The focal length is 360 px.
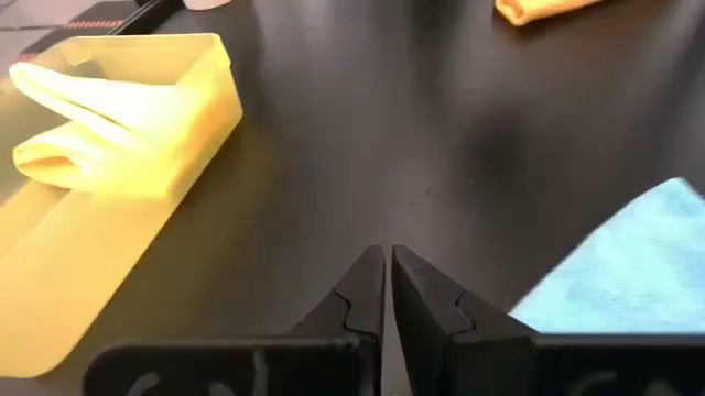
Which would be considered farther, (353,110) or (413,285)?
(353,110)

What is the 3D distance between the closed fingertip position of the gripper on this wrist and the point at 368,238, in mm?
103

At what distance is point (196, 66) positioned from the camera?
25.8cm

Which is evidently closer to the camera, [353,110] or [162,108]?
[162,108]

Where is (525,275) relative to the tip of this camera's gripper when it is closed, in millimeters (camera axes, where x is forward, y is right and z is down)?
(71, 77, 19)

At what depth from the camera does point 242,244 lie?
0.226m

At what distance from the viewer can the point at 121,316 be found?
209 mm

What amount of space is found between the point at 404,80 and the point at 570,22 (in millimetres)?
161

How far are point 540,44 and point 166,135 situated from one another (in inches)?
12.12

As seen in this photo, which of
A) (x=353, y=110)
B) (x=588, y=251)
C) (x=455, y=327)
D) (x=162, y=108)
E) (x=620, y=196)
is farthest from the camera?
(x=353, y=110)

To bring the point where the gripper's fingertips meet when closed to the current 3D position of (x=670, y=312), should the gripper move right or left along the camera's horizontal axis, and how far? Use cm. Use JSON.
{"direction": "right", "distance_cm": 10.8}

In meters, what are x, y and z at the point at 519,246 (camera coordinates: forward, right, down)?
(0.191, 0.088, 0.025)

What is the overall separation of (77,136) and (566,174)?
340 mm

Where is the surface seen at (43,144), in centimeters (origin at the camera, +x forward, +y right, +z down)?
(26.5, -23.5, -4.2)

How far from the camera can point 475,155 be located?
0.238m

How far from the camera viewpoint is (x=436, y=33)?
34.4cm

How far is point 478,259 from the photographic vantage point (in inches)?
7.53

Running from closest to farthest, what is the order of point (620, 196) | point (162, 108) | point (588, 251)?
point (588, 251)
point (620, 196)
point (162, 108)

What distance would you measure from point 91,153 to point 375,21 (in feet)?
0.965

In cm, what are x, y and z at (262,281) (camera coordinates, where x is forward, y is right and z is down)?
(20.7, -5.4, 4.7)

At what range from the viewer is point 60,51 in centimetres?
31.5

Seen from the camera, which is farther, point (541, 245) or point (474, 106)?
point (474, 106)

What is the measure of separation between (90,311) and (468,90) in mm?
299

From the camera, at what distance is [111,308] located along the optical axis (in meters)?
0.214

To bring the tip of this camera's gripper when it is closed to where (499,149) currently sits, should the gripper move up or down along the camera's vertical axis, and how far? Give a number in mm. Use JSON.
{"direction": "up", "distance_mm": 54}

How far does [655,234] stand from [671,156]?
3.36 inches

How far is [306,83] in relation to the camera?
331mm
